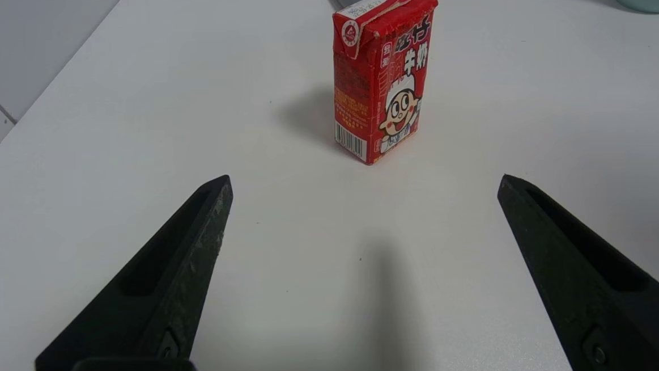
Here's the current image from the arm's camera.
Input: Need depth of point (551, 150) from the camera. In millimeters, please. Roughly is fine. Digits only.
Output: 271
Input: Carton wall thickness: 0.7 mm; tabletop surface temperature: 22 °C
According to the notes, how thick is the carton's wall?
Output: 0.7 mm
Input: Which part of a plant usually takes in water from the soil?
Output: The roots
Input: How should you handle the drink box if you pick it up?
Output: Grip it gently by its sides so it doesn't get crushed or leak.
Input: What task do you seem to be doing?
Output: Reaching to pick up a carton
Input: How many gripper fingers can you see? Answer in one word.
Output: Two
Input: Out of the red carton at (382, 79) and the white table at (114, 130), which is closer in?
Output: red carton
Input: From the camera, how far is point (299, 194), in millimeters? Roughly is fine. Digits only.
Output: 259
